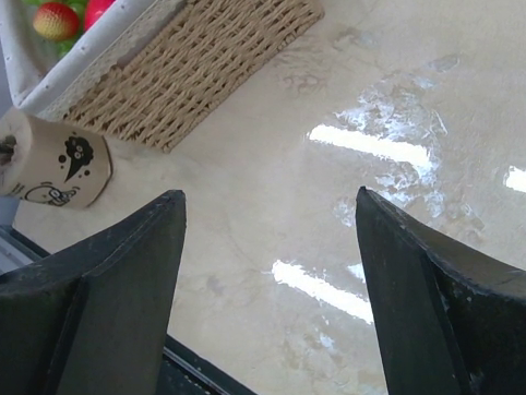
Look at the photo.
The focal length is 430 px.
Input: Would the tan paper towel roll near (59, 166) be on the left or right hand side of a person facing the camera head-on?
Output: right
Input: Relative to the tan paper towel roll near (59, 166), is a rightward gripper move in the camera view a move away from or toward it?
Output: away from
